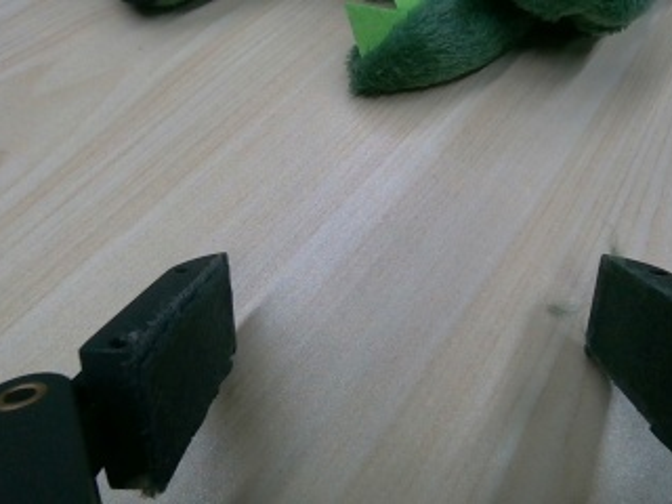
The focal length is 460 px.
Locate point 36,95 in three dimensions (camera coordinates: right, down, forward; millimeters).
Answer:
(-93, -49, 149)

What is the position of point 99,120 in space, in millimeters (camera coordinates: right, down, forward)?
(-70, -39, 142)

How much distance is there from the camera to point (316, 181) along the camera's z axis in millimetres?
126

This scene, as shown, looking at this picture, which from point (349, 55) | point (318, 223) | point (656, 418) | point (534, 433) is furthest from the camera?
point (349, 55)

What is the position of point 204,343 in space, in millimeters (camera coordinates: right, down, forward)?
(-22, 15, 79)

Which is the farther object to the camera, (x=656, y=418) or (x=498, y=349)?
(x=498, y=349)

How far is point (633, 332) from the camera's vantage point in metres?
0.075

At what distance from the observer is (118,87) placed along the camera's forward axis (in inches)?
5.84

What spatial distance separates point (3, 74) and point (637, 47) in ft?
0.682

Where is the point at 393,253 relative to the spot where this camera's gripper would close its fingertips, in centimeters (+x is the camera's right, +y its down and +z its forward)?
(-0.4, -0.7, 0.2)

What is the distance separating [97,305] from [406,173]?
8.5 centimetres

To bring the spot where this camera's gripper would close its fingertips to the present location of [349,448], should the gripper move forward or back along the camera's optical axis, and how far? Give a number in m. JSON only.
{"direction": "back", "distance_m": 0.019}

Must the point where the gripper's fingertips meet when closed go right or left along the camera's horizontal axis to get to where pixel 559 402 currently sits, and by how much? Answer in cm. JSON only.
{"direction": "right", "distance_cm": 3.0}

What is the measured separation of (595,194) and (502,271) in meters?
0.037

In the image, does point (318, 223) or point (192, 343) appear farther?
point (318, 223)

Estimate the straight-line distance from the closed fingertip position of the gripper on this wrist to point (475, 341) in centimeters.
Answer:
2.1

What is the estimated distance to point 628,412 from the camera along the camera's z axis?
9.2 cm

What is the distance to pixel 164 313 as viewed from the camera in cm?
6.9

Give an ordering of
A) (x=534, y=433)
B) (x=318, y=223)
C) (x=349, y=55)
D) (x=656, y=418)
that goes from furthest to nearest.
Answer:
(x=349, y=55), (x=318, y=223), (x=534, y=433), (x=656, y=418)

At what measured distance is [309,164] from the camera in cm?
12.9

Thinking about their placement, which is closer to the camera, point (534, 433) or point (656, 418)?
point (656, 418)

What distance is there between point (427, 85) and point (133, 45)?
99 millimetres

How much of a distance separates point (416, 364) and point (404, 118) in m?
0.074

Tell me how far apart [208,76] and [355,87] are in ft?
0.156

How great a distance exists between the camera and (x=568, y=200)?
11.8cm

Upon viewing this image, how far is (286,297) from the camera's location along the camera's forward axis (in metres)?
0.111

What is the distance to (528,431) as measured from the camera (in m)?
0.092
